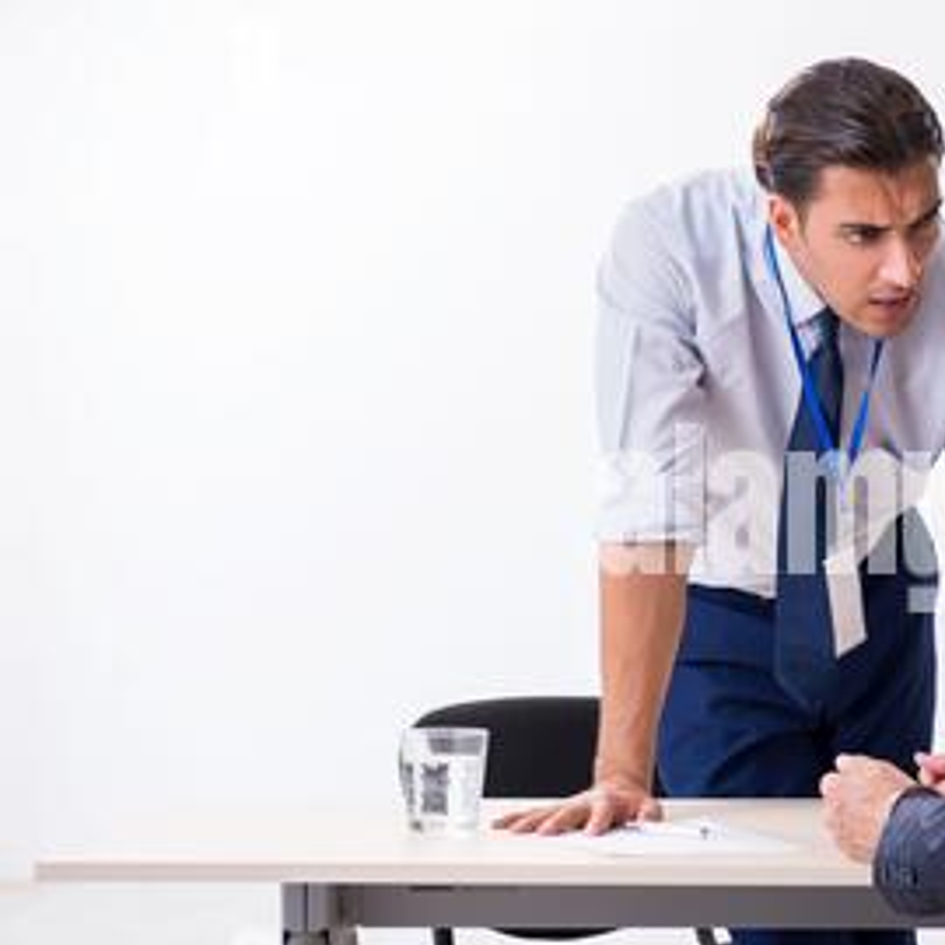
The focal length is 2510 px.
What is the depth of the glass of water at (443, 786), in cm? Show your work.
Endpoints: (444, 726), (444, 834)
Real size ~ 10.5 cm
Size in pixels = 834 - 726 = 108 px
Distance from the camera = focal length * real size / size in pixels = 2510 * 10.5 / 108 = 244.0 cm
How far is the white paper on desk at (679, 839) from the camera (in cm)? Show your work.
Endpoints: (566, 844), (787, 841)
Real size ~ 20.7 cm
Size in pixels = sqrt((787 - 566)**2 + (844 - 841)**2) = 221 px
Distance from the camera = focal length * real size / size in pixels = 2510 * 20.7 / 221 = 235.1 cm
